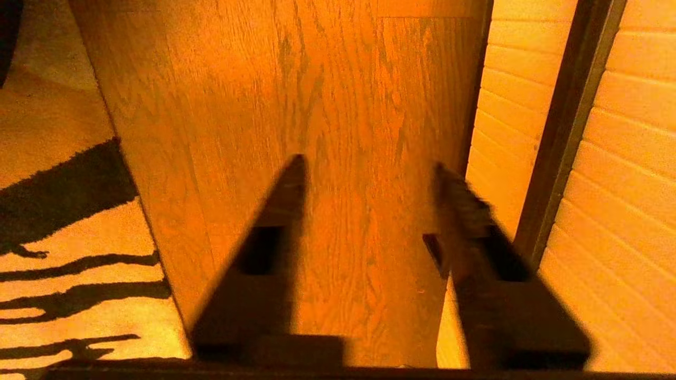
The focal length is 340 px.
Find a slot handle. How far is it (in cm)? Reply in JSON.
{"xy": [565, 121], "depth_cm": 22.2}
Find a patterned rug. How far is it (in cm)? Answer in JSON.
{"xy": [64, 210], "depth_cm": 47.1}
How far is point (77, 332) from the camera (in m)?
0.566
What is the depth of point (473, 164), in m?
0.372
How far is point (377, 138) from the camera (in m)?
0.473
